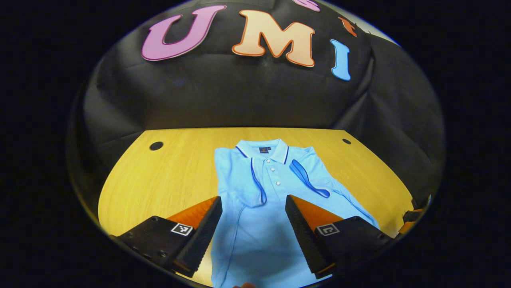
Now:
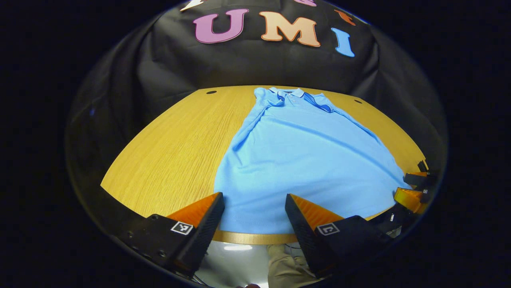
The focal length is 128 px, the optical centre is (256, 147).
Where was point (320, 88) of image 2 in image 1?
[301, 125]
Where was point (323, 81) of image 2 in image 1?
[310, 118]
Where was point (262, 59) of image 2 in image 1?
[228, 86]
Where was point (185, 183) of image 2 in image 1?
out of view
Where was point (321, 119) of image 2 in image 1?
hidden
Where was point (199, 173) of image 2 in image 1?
out of view
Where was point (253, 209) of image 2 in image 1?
out of view
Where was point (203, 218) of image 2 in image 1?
on the gripper
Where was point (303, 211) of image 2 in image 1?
on the gripper
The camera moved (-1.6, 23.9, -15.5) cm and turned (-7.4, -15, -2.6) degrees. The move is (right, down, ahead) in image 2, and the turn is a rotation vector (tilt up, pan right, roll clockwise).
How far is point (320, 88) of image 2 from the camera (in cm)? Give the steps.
In image 1: (301, 125)
Lens distortion: too large to triangulate
Depth ≈ 62.3 cm
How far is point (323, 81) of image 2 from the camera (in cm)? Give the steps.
In image 1: (310, 118)
Lens distortion: too large to triangulate
Depth ≈ 58.7 cm
